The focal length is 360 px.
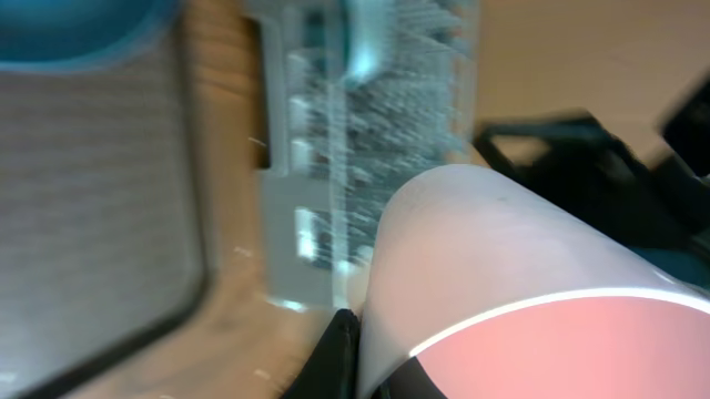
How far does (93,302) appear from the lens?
0.849 feet

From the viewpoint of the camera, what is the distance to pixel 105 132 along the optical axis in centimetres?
25.3

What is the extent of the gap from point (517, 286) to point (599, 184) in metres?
0.185

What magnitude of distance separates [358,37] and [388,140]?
0.300 metres

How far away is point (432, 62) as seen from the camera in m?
0.688

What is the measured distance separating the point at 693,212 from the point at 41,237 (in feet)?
1.211

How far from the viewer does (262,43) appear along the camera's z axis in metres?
0.343

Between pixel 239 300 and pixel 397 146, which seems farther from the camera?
pixel 397 146

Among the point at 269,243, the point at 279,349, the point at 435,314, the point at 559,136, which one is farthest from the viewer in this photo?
the point at 279,349

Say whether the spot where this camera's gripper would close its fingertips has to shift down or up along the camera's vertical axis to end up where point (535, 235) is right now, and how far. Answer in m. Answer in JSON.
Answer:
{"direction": "up", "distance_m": 0.026}

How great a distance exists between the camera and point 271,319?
438 millimetres

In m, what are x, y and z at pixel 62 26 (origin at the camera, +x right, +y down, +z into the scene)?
(-0.173, -0.102, 0.209)

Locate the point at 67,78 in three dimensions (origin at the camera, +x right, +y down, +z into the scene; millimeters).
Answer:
(-187, -79, 230)

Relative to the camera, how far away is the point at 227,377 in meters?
0.388

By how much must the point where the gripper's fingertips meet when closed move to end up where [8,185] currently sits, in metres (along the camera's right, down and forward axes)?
(-0.206, -0.042, 0.116)

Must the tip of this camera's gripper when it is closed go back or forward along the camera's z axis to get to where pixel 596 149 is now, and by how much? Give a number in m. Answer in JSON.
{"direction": "forward", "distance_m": 0.119}

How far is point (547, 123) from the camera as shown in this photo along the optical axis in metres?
0.199

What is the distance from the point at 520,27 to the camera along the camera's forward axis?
2.502 ft

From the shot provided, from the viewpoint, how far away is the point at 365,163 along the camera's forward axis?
0.557 metres

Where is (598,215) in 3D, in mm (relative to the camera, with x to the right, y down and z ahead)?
(139, 9, 206)

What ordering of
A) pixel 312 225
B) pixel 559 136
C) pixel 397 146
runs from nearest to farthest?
pixel 559 136
pixel 312 225
pixel 397 146

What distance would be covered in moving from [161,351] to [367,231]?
0.314 metres

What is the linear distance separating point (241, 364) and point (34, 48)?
1.130 feet

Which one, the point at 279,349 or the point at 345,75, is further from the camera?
the point at 279,349

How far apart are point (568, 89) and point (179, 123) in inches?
29.88

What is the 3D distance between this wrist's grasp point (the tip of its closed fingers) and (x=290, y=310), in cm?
40.0

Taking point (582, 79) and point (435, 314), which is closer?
point (435, 314)
